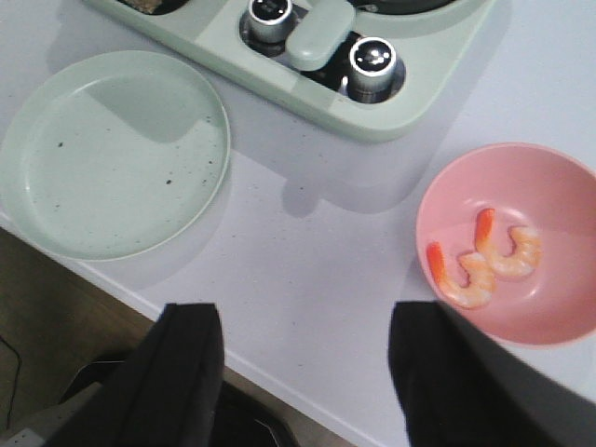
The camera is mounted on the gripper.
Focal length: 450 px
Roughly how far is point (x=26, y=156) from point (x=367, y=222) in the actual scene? 28 centimetres.
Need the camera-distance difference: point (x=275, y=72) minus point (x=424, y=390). 25 centimetres.
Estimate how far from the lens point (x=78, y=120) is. 39 centimetres.
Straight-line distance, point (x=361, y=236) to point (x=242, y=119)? 14 centimetres.
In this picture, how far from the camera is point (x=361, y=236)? 35 centimetres.
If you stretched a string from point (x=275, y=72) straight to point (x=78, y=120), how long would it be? 18 centimetres.
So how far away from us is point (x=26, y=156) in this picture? 38 centimetres.
